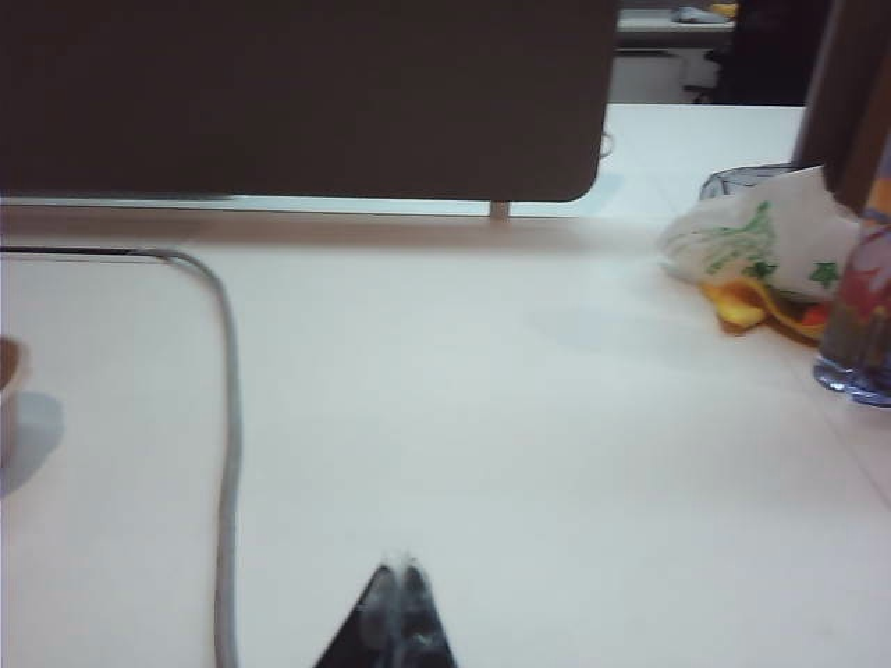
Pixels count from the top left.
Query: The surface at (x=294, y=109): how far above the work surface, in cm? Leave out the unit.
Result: 11.6
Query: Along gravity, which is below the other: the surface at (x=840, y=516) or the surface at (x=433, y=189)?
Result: surface at (x=840, y=516)
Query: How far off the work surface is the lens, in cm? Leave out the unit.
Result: 23.6
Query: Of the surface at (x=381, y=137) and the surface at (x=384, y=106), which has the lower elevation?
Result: surface at (x=381, y=137)
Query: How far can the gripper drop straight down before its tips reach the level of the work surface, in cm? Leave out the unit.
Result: 15.7
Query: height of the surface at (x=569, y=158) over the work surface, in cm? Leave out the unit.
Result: 7.3
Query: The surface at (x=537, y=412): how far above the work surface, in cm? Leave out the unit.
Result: 0.0
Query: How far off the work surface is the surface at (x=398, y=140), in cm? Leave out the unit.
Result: 8.7
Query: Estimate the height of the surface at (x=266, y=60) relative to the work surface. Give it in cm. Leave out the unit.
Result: 16.1
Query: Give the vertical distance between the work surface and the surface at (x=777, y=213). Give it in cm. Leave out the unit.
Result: 8.4
